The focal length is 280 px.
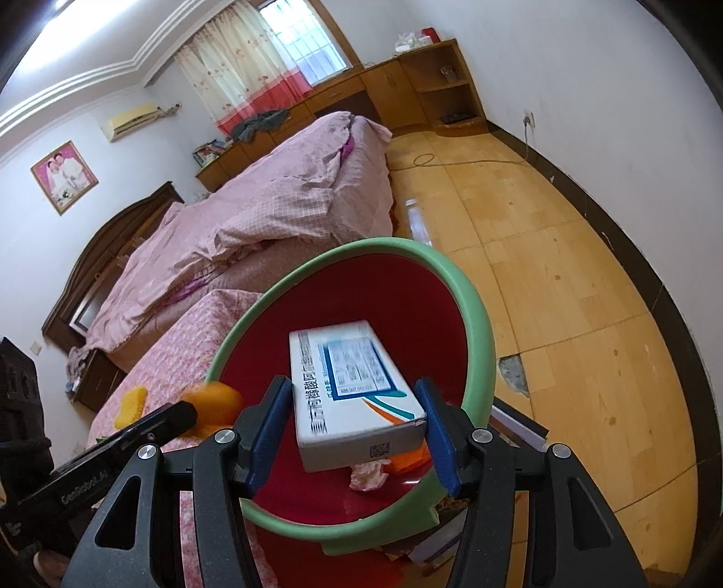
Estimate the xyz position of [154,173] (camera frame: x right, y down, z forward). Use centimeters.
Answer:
(-225.1, -153.0, 225.4)

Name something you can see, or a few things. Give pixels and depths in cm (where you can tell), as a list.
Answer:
- blurred orange peel (217,402): 17.3 cm
- crumpled tissue (368,474)

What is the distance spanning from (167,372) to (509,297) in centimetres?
90.9

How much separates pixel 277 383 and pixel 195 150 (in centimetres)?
400.6

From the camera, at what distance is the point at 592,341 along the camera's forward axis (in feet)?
1.861

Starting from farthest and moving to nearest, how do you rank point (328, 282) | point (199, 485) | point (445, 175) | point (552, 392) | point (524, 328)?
point (445, 175), point (524, 328), point (552, 392), point (328, 282), point (199, 485)

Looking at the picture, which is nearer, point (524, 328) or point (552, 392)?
point (552, 392)

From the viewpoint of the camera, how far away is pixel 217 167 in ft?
9.128

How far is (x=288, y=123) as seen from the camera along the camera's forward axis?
2.397 meters

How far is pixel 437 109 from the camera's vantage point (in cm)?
188.9

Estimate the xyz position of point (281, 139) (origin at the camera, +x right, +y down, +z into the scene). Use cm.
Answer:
(-79.5, -181.4, 252.7)

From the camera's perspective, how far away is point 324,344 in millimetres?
156

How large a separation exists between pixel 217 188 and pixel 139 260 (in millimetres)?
1687

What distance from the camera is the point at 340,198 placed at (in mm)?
711

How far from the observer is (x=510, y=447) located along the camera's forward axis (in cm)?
7.2

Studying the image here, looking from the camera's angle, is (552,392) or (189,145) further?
(189,145)

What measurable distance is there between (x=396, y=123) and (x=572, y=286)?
236.2 cm

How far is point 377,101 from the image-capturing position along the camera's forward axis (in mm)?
2132
